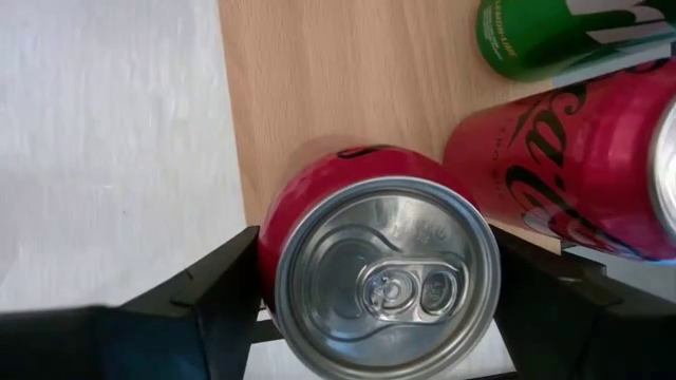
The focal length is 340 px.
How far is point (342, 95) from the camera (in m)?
0.197
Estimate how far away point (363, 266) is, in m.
0.078
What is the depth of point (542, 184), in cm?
12.5
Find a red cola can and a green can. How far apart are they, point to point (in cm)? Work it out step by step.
Red cola can: at (378, 264), depth ≈ 7.8 cm
Green can: at (543, 37), depth ≈ 15.5 cm
Difference in the image plane ≈ 12.3 cm
Depth difference = 15.5 - 7.8 = 7.7 cm
Straight-line distance = √(difference in the image plane² + depth difference²) = √(12.3² + 7.7²) = 14.5 cm
